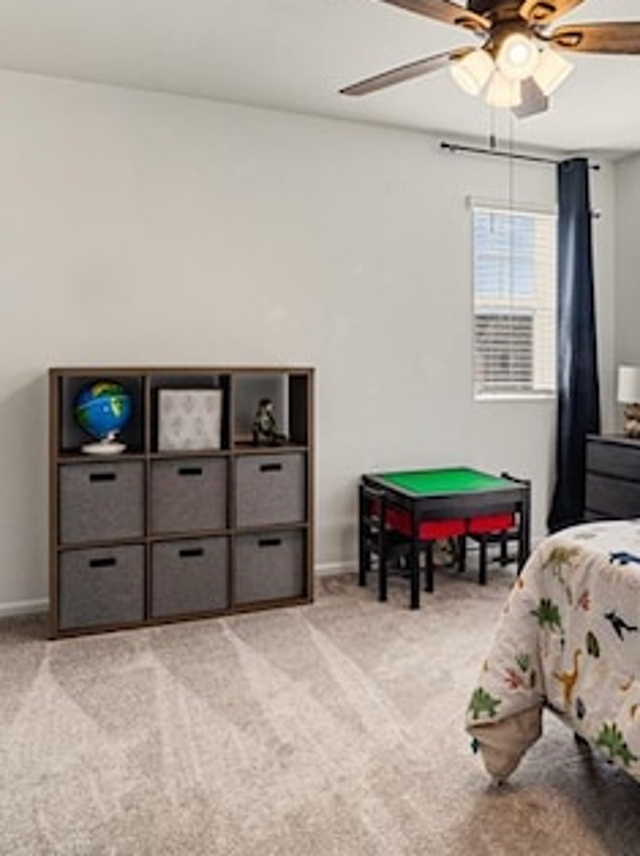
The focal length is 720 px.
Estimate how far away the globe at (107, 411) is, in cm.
336.7
